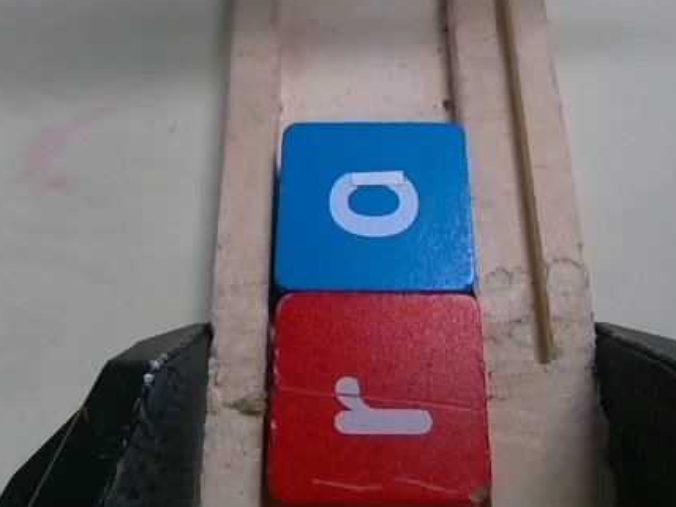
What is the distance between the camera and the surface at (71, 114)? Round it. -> Roughly 13cm
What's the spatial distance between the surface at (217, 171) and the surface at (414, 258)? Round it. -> Roughly 5cm
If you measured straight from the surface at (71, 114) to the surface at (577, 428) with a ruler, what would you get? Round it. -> Roughly 11cm
